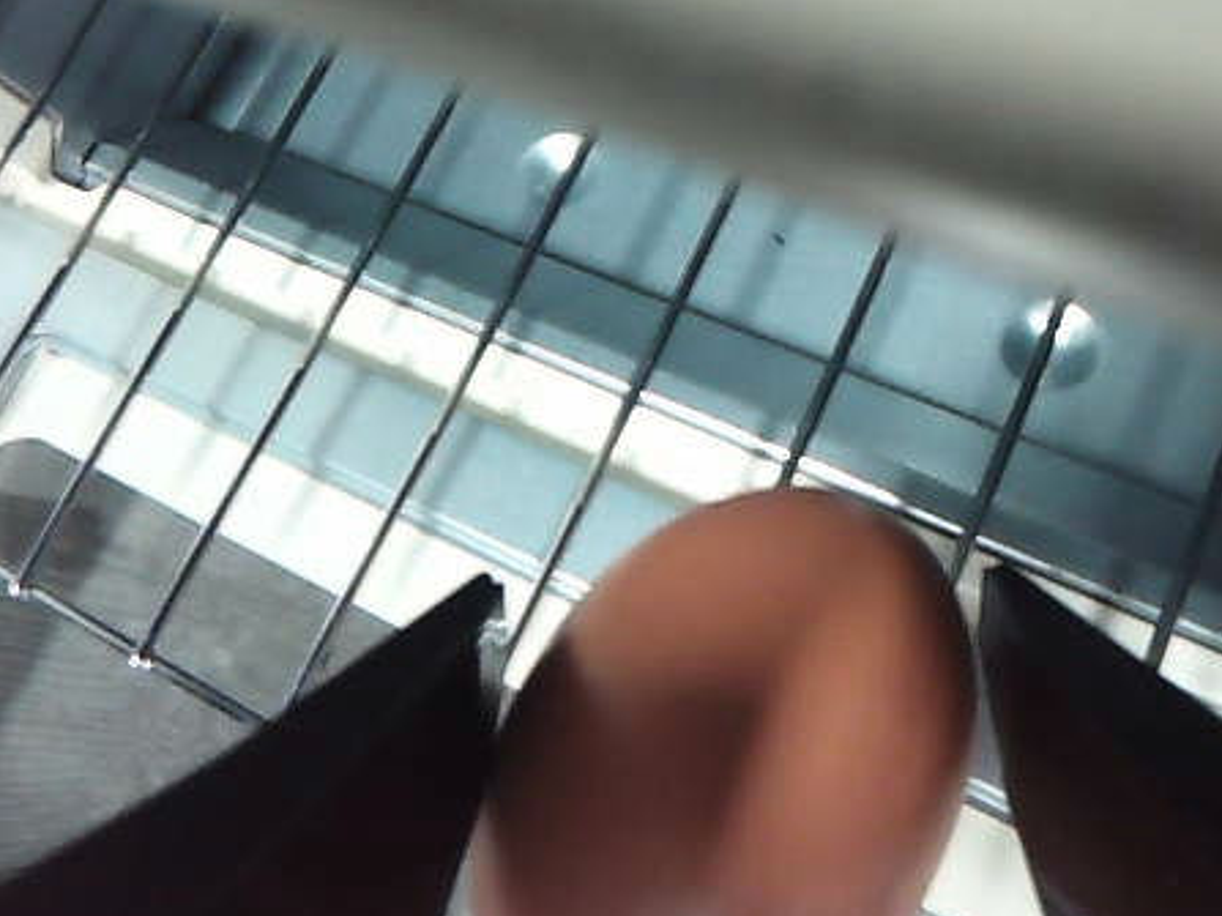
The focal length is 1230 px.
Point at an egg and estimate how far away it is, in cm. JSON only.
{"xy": [734, 766], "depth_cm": 10.1}
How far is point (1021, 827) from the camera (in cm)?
10.9
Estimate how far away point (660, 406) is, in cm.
20.6
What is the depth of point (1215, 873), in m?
0.07
